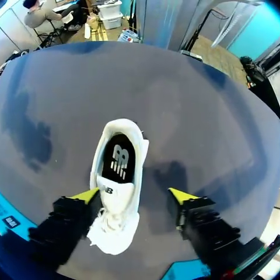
I need to know: is the black insole at column 118, row 159 nearer the camera than the shoe at column 120, row 201 is? (Y/N) N
I'm wondering how far the spot at pixel column 47, row 80 is from the shoe at column 120, row 201. 40.1 cm
What depth would a depth sensor at the camera report for the spot at pixel column 82, row 78? 27.9 cm
Compute the depth of the spot at pixel column 47, row 80 in camera coordinates. 27.4 cm
What's the camera depth reading for the spot at pixel column 218, row 123? 28.5 cm
What depth does the camera see the spot at pixel column 74, row 92 at? 27.3 cm
how far between the spot at pixel column 82, row 78 and the black insole at column 118, row 159 24.1 cm
12 cm — is the spot at pixel column 100, row 106 closer than that to the camera? (Y/N) N
